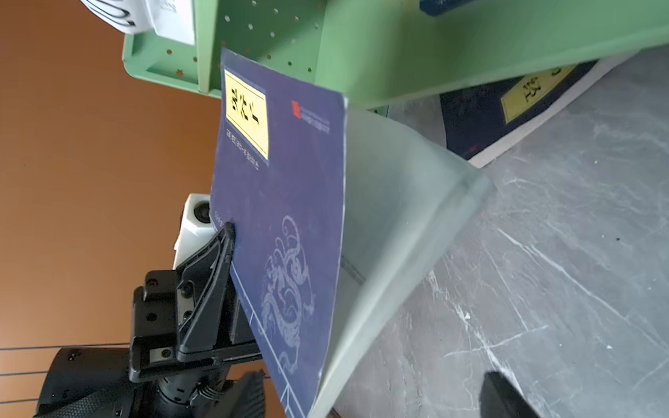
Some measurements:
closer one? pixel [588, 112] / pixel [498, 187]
Pixel [588, 112] is the nearer one.
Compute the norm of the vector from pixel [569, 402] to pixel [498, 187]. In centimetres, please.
roughly 17.4cm
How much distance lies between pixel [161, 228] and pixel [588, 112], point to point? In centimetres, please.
68.4cm or so.
